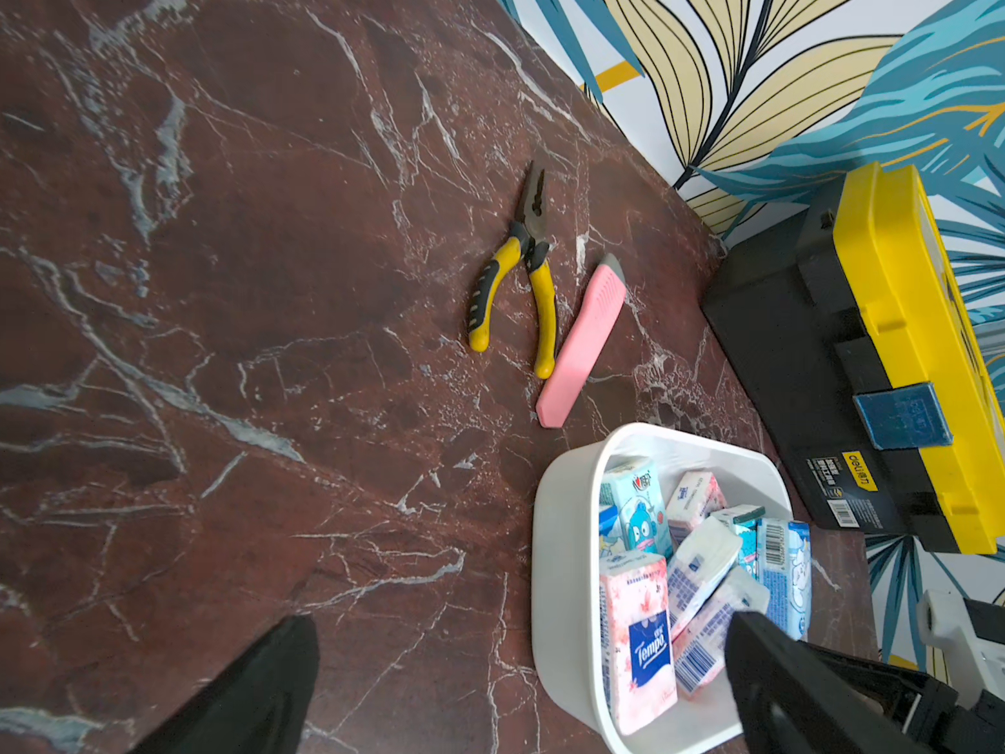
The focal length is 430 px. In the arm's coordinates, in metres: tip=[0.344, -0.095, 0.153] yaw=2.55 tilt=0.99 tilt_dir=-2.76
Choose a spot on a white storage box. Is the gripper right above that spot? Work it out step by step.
White storage box: at (700, 724)
Going straight down, the gripper lands at: (321, 577)
Error right in the picture ~ 0.187 m
Error up in the picture ~ -0.078 m
Picture right, in the arm's axes = (cos(yaw), sin(yaw)) = (cos(2.55), sin(2.55)) = (-0.830, 0.558)
Picture up, in the arm's axes = (-sin(yaw), cos(yaw)) = (-0.558, -0.830)
Move = error right * picture right + error up * picture up = 0.187 * (-0.830, 0.558) + (-0.078) * (-0.558, -0.830) = (-0.112, 0.169) m
Goal = tip + move = (0.344, -0.095) + (-0.112, 0.169) = (0.232, 0.074) m
Distance to move = sqrt((-0.112)**2 + 0.169**2) = 0.203 m
Lined up (within 0.02 m)? 0.203 >= 0.02, so no
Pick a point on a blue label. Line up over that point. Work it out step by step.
Blue label: at (648, 633)
Going straight down, the gripper lands at: (321, 577)
Error right in the picture ~ 0.150 m
Error up in the picture ~ -0.031 m
Picture right, in the arm's axes = (cos(yaw), sin(yaw)) = (cos(2.55), sin(2.55)) = (-0.830, 0.558)
Picture up, in the arm's axes = (-sin(yaw), cos(yaw)) = (-0.558, -0.830)
Move = error right * picture right + error up * picture up = 0.150 * (-0.830, 0.558) + (-0.031) * (-0.558, -0.830) = (-0.107, 0.109) m
Goal = tip + move = (0.344, -0.095) + (-0.107, 0.109) = (0.237, 0.014) m
Distance to move = sqrt((-0.107)**2 + 0.109**2) = 0.153 m
Already lined up (within 0.02 m)? 0.153 >= 0.02, so no
